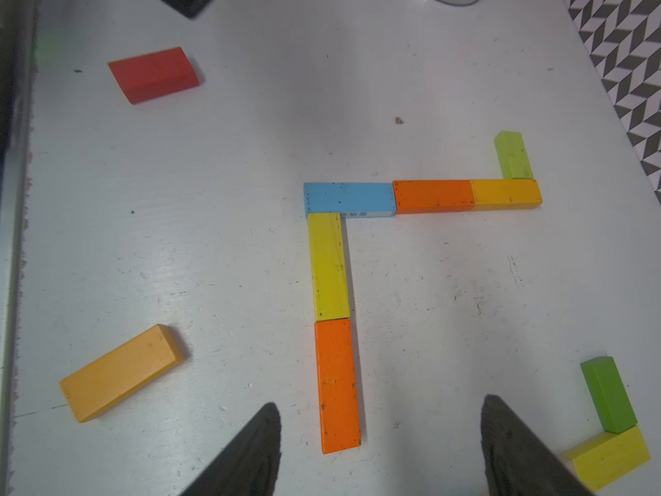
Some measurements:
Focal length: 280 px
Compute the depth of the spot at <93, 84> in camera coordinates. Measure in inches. Approximately 11.0 in
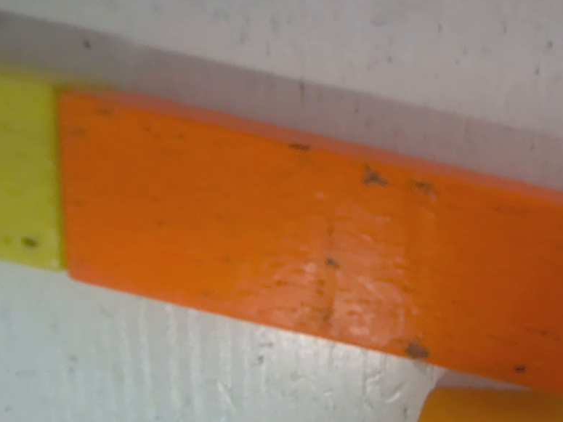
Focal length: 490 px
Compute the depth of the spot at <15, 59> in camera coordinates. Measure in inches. Approximately 4.2 in
